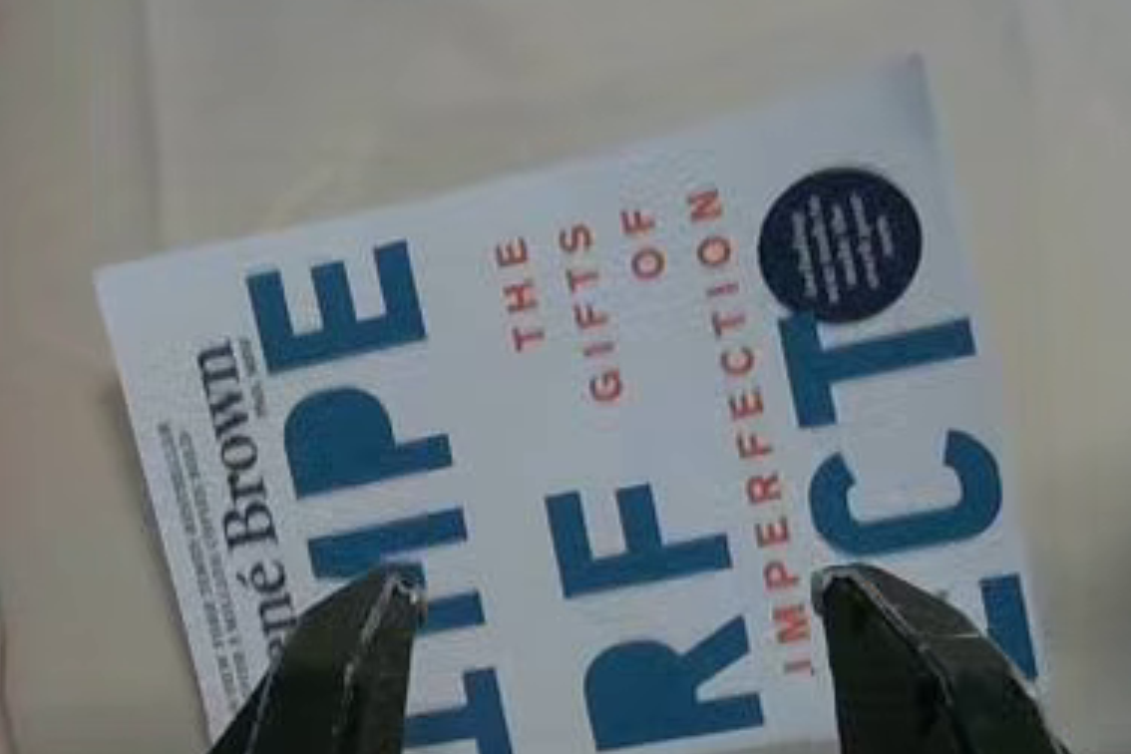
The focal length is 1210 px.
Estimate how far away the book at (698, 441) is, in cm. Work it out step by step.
Physical size ≈ 20.4 cm
Edges: (171, 580), (987, 365)
Apparent size = sqrt((987 - 171)^2 + (580 - 365)^2) = 844 px
Depth = focal length * physical size / apparent size = 1210 * 20.4 / 844 = 29.2 cm
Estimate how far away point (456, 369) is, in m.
0.30
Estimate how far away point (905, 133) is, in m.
0.27
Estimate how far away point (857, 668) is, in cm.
10.6
